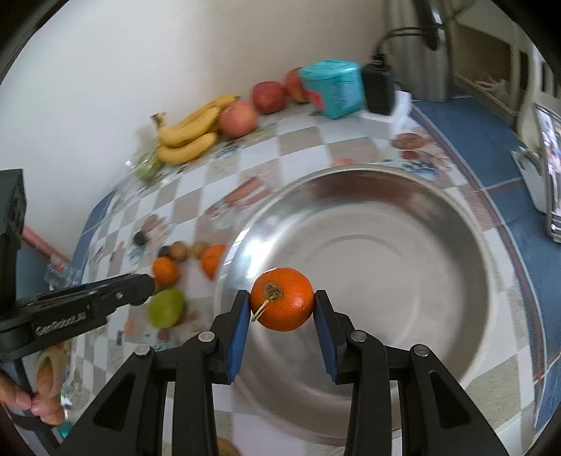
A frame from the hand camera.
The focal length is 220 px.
If this photo were rotated 180 degrees, would the large green fruit seen at column 166, row 306 end up to the left or right of the orange seen at column 287, row 290?
right

The arm nudges the orange seen at column 287, row 290 directly toward the large green fruit seen at column 166, row 306. In which image direction does the orange seen at column 287, row 290 move, right or left?
left

With one ping from a sonar on the camera, would it pick up the echo off the orange seen at column 287, row 290 before the one off the large green fruit seen at column 166, row 306?
yes

If the camera moved only as far as the large green fruit seen at column 166, row 306 is away, would it still fall short of the orange seen at column 287, row 290?
no

